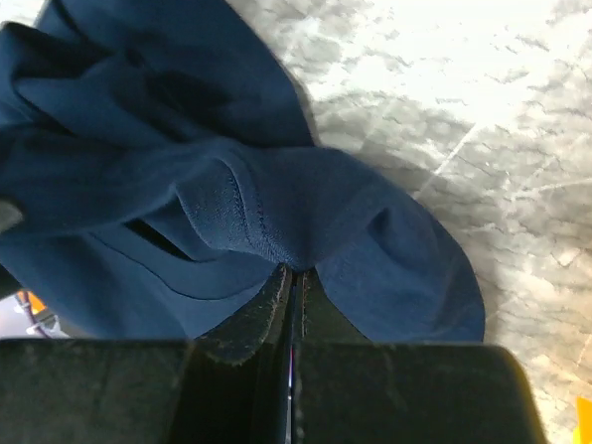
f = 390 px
ok so point column 418, row 304 and point column 314, row 81, which one is further away from the camera in this shot Answer: point column 314, row 81
Tell me the distance from the viewpoint to point column 491, row 311. No need to be exact. Answer: 21 centimeters
point column 589, row 169 further than 10 centimeters from cam Answer: yes
